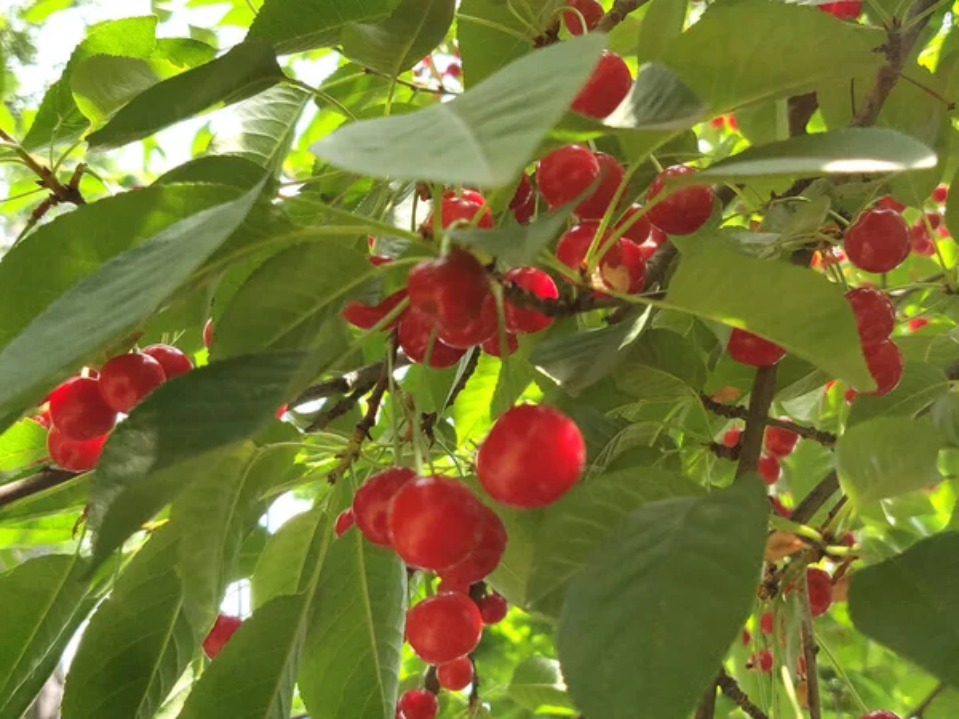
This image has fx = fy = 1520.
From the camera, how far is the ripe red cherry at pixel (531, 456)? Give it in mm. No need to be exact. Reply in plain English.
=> The distance between the lens and the ripe red cherry at pixel (531, 456) is 256 mm.
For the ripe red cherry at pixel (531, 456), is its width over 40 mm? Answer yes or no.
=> no
